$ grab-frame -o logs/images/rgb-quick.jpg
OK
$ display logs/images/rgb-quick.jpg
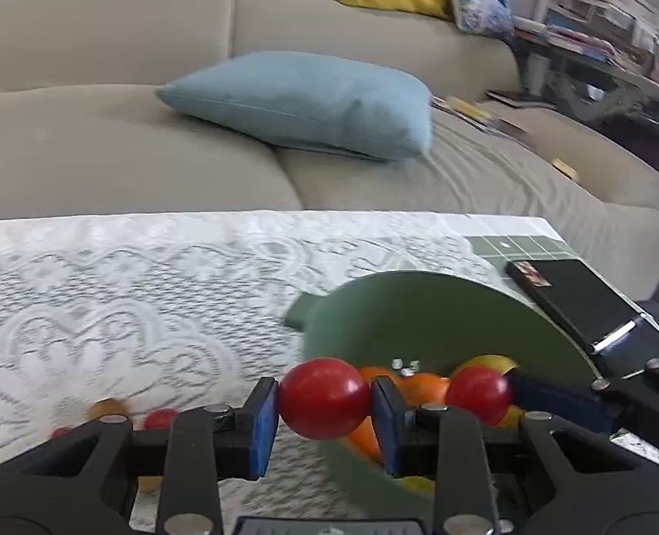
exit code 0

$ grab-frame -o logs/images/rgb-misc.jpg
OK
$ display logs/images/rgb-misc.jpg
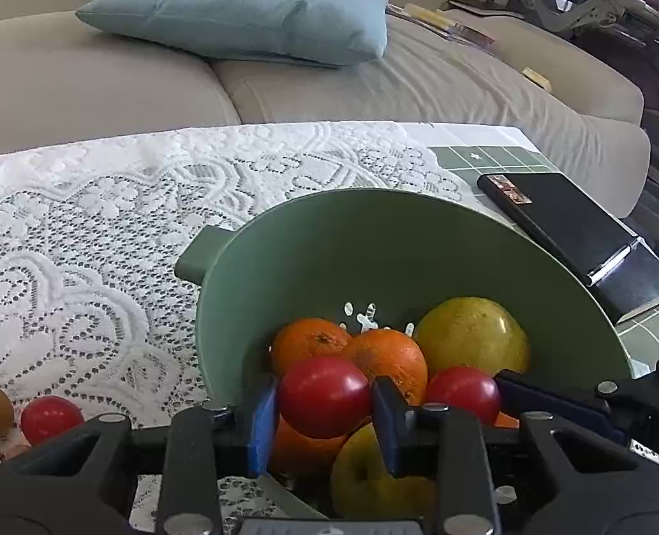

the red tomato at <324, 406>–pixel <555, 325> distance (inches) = 6.4
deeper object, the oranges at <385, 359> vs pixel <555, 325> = pixel <555, 325>
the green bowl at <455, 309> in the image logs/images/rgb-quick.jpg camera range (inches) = 13.7
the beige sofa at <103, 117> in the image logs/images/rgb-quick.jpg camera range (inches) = 28.2
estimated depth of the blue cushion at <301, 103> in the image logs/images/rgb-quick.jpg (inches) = 28.1
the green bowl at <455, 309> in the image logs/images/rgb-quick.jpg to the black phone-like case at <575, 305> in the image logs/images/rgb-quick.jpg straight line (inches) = 9.1
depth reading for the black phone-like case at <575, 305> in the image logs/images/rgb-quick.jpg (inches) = 19.2
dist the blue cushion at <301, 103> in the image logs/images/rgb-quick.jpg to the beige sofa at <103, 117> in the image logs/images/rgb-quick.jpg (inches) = 13.3
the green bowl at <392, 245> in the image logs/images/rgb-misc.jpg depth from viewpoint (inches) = 10.7
